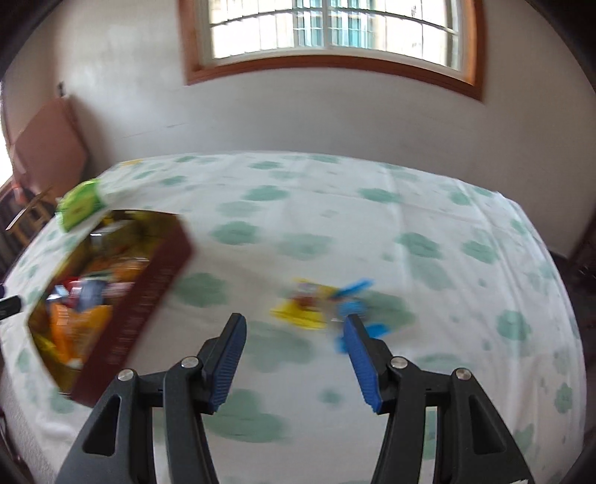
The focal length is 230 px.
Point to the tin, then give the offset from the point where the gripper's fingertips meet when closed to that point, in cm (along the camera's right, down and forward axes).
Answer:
[149,294], offset (-14.3, 0.1, 6.3)

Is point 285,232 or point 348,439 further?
point 285,232

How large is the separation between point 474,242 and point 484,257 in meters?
0.030

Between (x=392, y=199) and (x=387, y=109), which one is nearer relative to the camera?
(x=392, y=199)

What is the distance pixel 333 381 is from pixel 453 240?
249 mm

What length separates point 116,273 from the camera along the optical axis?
20.2 cm

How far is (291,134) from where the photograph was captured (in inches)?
40.65

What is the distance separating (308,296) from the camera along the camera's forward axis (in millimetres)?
190

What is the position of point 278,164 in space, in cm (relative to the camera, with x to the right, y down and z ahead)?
(-2.9, -18.3, 42.8)

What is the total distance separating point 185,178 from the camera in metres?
0.418

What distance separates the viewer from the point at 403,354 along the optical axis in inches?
6.55

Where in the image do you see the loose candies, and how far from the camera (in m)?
(324, 303), 0.193 m

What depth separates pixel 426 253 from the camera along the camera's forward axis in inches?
9.73

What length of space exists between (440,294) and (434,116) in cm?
101.1

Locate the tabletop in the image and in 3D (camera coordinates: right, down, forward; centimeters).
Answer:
[428,209], at (21.6, -7.7, 31.3)

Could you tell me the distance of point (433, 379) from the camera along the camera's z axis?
6.4 centimetres

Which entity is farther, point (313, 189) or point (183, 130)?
point (183, 130)

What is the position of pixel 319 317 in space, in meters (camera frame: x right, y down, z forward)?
(0.021, 0.049, 0.180)

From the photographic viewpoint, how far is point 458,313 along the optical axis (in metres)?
0.187

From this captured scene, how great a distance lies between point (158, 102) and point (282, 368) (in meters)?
1.609
